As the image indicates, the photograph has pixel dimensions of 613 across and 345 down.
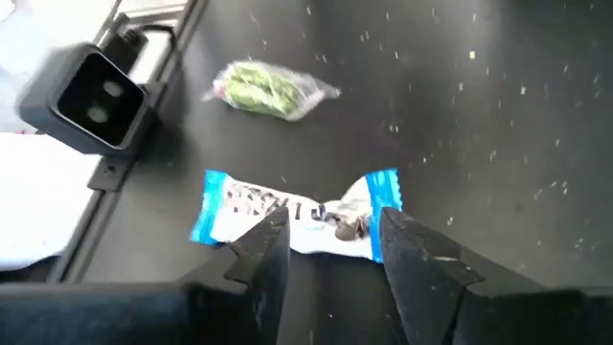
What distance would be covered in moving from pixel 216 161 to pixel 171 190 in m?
0.029

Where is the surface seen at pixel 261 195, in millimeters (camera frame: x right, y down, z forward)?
(-21, 11, 147)

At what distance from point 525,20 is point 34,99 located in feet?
0.799

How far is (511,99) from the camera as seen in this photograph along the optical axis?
0.138 m

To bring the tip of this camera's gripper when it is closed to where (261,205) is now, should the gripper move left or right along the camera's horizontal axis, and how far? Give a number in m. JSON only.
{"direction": "left", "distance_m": 0.032}

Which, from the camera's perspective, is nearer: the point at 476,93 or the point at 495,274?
the point at 495,274

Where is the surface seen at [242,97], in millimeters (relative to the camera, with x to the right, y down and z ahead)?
(-36, -41, 172)

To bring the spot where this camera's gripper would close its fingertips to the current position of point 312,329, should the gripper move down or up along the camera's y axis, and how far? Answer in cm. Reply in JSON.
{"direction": "down", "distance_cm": 4.2}

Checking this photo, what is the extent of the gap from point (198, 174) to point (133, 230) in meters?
0.044

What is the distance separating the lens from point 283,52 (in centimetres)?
19.2

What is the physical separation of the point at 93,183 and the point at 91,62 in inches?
2.72

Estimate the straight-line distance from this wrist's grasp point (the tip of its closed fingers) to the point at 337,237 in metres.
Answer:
0.020

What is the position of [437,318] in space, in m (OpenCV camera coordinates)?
(0.029, 0.033, 0.070)

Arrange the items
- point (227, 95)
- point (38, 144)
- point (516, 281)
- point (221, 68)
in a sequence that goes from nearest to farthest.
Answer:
point (516, 281) < point (227, 95) < point (221, 68) < point (38, 144)

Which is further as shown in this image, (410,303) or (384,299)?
(384,299)

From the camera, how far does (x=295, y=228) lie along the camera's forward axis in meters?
0.134

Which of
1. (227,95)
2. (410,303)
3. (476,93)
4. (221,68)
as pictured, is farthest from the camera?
(221,68)

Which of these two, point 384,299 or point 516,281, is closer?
point 516,281

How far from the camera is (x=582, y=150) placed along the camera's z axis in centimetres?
12.0

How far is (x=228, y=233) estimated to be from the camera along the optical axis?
0.471 feet

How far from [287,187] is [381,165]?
4.5 cm

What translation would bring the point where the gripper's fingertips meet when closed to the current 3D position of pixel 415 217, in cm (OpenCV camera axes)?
(3.3, 0.0, 1.7)

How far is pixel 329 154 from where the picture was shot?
0.493ft

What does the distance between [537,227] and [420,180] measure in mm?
45

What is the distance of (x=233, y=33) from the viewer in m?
0.215

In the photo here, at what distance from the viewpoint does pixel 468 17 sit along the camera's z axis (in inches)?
6.50

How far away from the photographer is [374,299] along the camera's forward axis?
11.7 centimetres
